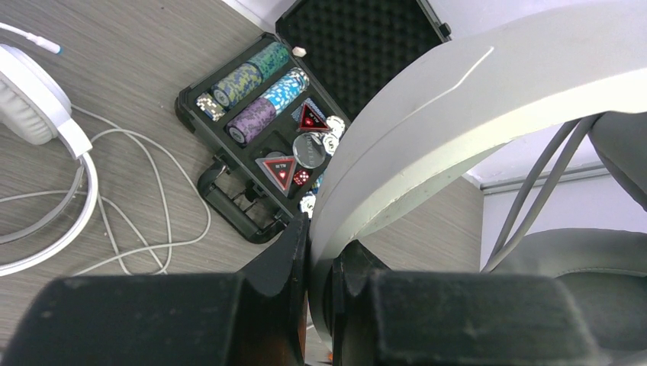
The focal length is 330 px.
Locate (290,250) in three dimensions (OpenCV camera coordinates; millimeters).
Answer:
(-9, 19, 94)

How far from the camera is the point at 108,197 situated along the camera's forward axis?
405 millimetres

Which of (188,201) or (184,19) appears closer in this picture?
(188,201)

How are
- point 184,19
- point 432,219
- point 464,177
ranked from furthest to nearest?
point 464,177
point 432,219
point 184,19

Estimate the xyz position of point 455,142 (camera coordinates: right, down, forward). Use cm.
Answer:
(2.7, -0.9, 6.9)

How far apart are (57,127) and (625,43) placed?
1.429 ft

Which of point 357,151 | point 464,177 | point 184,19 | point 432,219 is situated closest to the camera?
point 357,151

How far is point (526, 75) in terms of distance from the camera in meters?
0.07

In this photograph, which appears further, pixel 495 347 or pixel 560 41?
pixel 560 41

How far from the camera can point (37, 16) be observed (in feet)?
1.30

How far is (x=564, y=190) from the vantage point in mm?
804

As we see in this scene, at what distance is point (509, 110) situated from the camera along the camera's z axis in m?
0.06

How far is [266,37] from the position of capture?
0.53 m

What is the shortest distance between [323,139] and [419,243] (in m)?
0.35

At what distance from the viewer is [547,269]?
17.0 cm

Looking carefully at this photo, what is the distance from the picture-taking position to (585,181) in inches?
30.48

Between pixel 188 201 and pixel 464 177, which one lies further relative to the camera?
pixel 464 177

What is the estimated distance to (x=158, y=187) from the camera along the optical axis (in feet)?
1.45

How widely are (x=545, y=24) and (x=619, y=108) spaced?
2.8 centimetres

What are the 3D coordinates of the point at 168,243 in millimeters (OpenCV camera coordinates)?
(-203, 77, 432)

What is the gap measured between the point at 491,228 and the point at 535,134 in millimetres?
290

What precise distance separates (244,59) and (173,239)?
0.28 metres

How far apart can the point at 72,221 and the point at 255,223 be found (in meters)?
0.22
